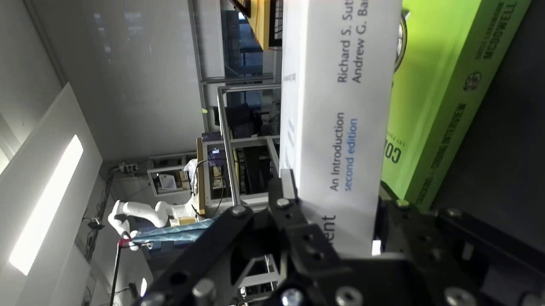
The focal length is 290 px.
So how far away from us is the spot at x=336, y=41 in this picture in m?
0.11 m

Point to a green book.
x=429, y=102

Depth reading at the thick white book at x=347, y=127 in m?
0.12 m

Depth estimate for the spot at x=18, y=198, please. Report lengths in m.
2.10 m

